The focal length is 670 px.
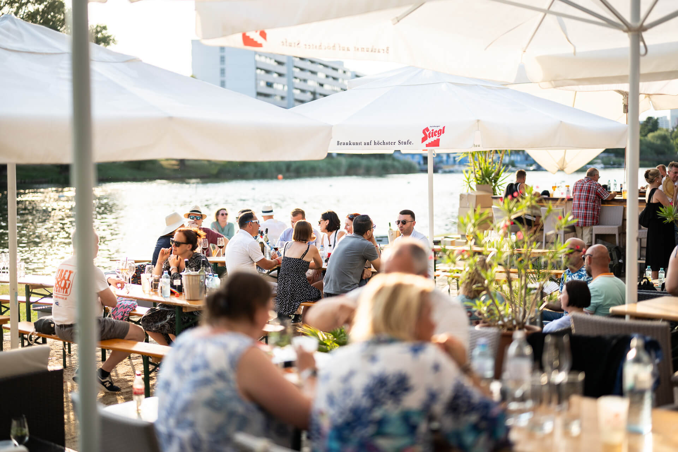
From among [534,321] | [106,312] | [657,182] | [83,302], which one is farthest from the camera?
[657,182]

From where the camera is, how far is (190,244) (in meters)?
6.26

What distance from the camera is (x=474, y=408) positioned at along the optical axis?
6.52ft

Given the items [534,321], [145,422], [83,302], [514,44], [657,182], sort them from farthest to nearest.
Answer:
1. [657,182]
2. [514,44]
3. [534,321]
4. [145,422]
5. [83,302]

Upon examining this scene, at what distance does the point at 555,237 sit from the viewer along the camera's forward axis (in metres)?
3.95

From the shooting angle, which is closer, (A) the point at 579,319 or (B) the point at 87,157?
(B) the point at 87,157

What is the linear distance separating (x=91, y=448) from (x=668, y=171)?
10.2 m

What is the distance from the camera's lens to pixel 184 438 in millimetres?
2232

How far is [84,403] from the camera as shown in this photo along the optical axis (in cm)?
215

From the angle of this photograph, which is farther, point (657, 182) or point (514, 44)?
point (657, 182)

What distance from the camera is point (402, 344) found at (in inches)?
78.8

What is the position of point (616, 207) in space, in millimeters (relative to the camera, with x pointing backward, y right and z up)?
(-10656, 4448, 303)

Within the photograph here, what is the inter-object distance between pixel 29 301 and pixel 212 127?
4375 millimetres

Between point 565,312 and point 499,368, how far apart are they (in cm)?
188

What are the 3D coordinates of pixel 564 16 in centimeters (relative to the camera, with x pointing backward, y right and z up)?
(-387, 131, 122)

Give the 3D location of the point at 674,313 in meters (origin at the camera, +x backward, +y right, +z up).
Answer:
(-3.78, 1.90, -0.50)

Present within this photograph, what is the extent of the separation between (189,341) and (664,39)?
4353 mm

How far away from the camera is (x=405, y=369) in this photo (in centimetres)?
194

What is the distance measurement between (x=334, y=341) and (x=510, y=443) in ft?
9.49

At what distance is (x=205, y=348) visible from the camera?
225cm

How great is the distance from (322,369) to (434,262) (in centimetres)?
605

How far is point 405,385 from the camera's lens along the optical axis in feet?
6.35

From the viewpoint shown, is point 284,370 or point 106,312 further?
point 106,312
